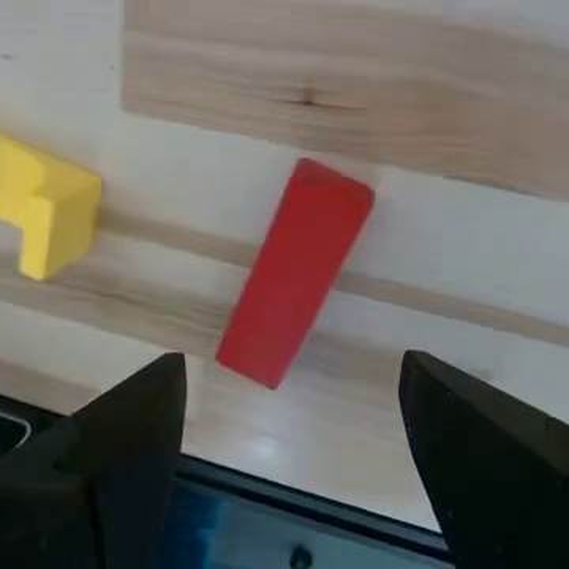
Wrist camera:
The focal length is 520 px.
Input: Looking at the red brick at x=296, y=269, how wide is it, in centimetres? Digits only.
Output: 2.4
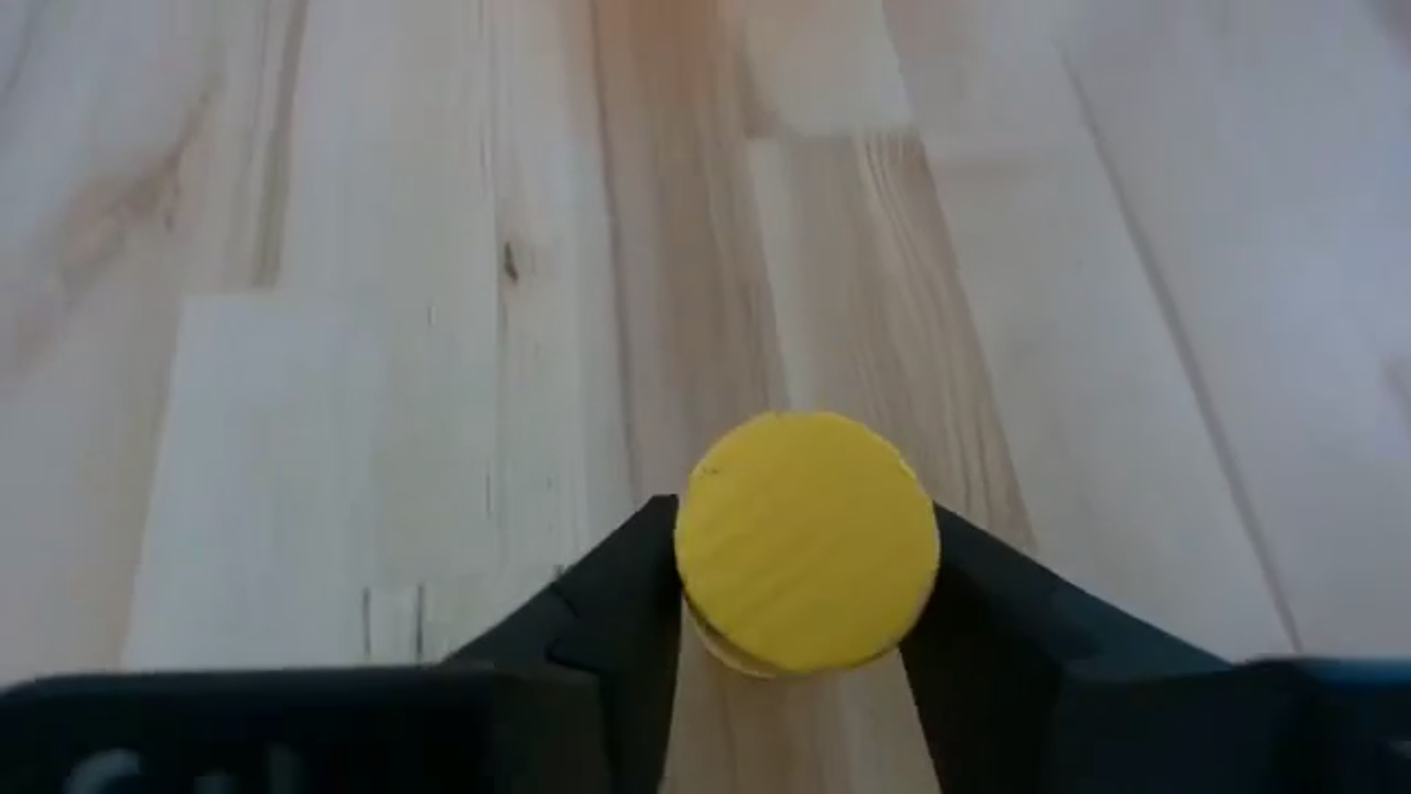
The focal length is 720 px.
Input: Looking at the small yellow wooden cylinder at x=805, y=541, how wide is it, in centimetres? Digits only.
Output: 3.0
